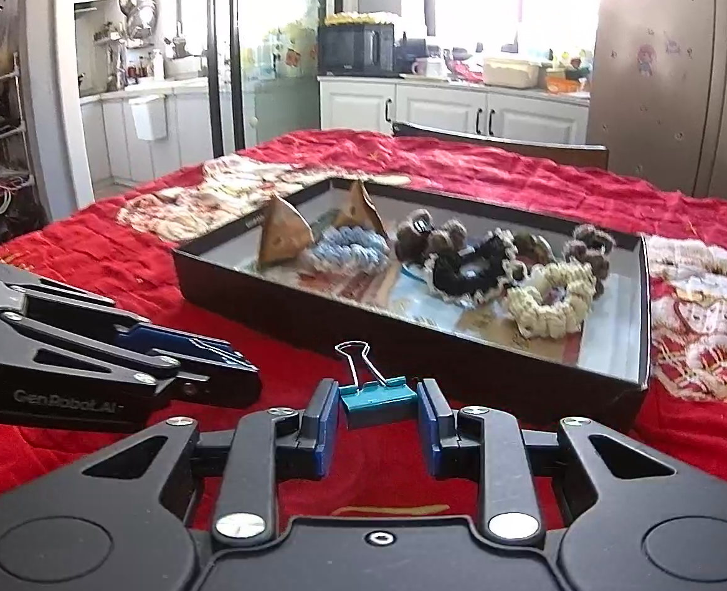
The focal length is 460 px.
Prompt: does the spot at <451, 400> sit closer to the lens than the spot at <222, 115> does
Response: Yes.

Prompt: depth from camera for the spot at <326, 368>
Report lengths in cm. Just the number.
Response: 27.1

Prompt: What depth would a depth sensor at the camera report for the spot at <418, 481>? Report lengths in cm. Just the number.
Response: 19.8

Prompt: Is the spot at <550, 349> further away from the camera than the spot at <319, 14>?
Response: No.

